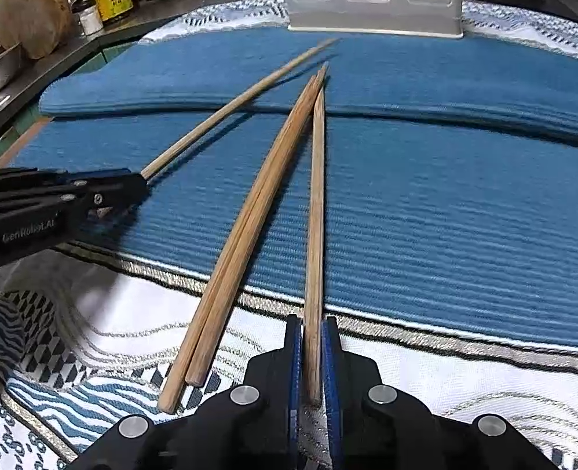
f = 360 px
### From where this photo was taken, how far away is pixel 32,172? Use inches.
Pixel 32,172 sits about 6.5 inches away.

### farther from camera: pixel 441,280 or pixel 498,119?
Pixel 498,119 is the farther one.

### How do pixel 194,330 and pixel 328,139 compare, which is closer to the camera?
That's pixel 194,330.

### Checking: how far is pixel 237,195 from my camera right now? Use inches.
It's 7.7 inches away.

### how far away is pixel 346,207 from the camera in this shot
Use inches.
6.9 inches, roughly.

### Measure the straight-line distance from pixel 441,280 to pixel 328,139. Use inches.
Around 4.5 inches.

